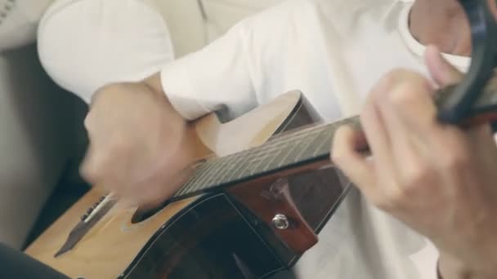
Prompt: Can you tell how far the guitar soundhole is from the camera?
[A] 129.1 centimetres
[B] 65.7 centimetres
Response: [A]

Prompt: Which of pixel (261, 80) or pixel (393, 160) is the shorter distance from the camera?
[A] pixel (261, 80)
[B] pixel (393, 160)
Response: [B]

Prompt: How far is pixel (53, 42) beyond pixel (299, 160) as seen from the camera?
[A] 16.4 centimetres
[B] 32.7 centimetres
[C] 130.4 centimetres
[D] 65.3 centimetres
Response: [D]

